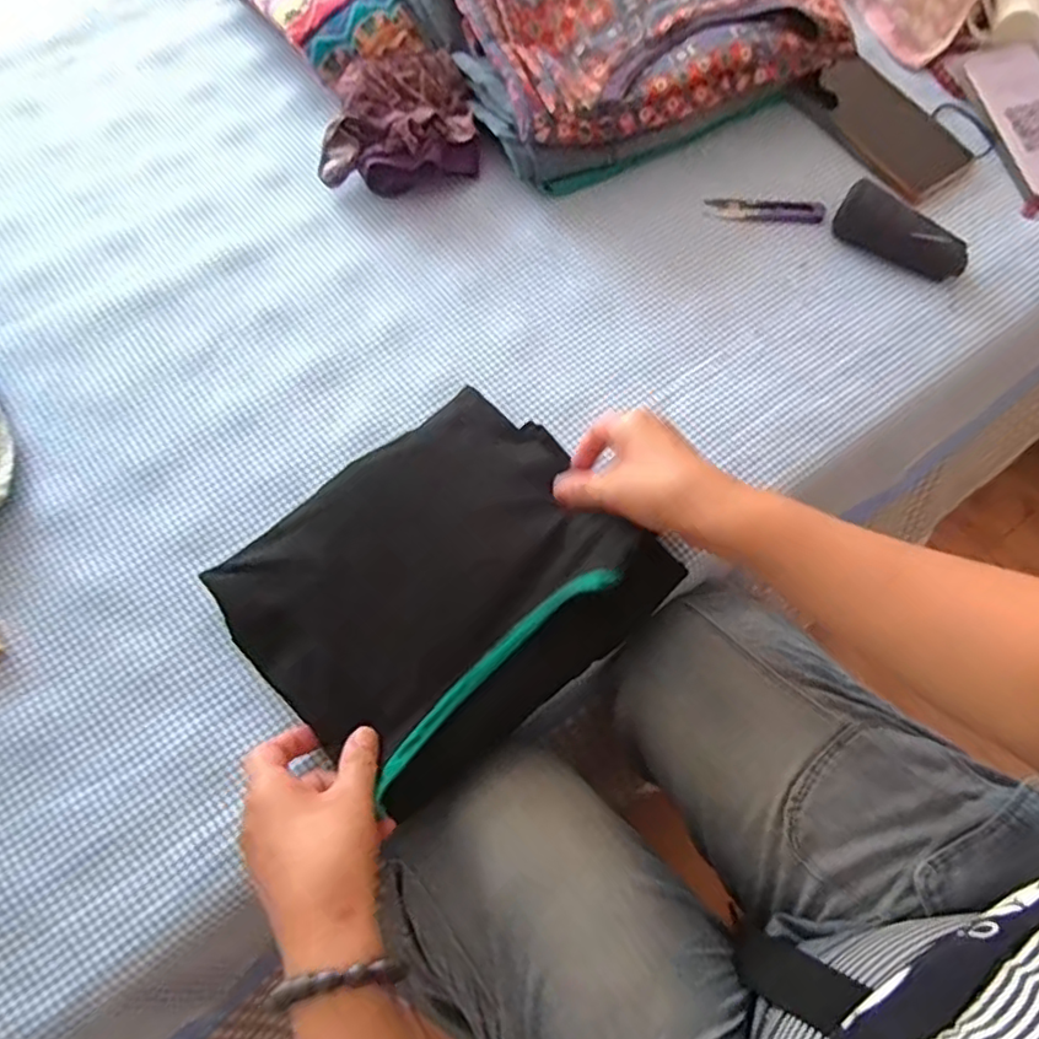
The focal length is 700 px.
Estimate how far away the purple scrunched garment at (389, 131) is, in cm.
59.8
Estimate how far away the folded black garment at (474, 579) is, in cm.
45.8
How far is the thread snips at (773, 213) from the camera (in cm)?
60.0
